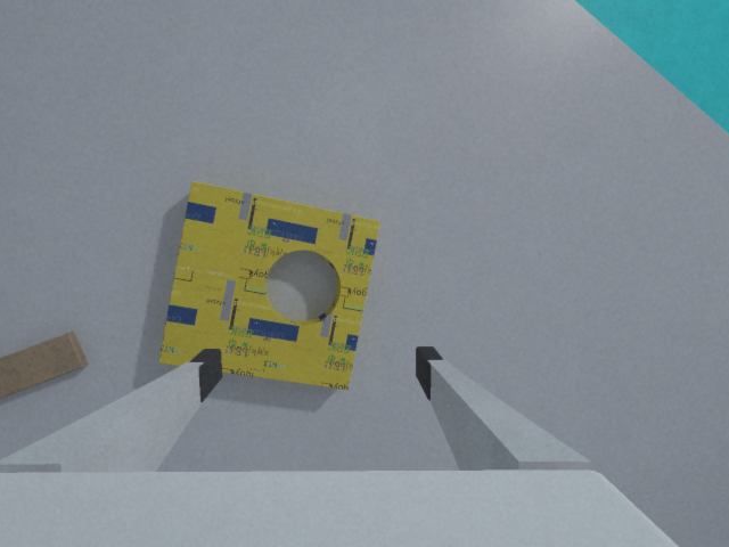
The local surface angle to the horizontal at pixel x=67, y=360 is 0°.
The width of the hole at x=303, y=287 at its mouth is 4.6 cm.
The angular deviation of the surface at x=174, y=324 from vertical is 90°.
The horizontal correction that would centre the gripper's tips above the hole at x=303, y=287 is 2.4 cm.
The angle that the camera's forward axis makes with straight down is 13°.
